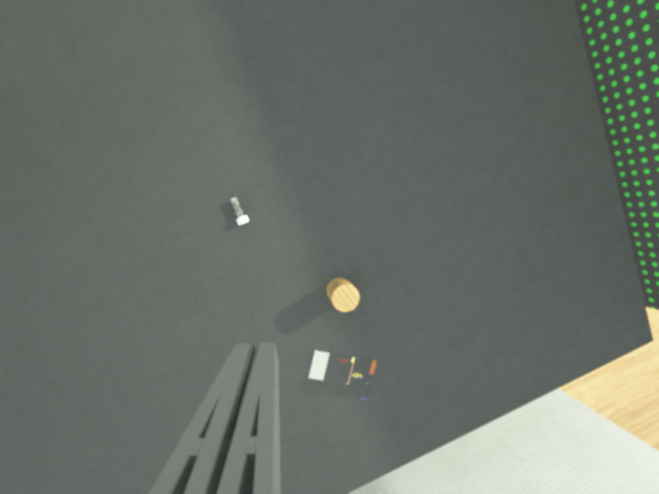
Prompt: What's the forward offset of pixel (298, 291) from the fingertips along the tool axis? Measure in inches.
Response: roughly 9.8 inches

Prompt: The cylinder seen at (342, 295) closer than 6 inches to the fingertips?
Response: no

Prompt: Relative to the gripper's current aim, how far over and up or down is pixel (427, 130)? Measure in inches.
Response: 5.6 inches to the right, 0.2 inches up

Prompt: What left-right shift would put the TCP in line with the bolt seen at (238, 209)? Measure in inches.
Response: 3.2 inches to the left

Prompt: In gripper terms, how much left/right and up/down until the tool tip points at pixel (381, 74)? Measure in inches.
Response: 3.2 inches to the right, 2.5 inches up

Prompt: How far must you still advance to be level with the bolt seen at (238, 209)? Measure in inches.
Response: roughly 10.7 inches

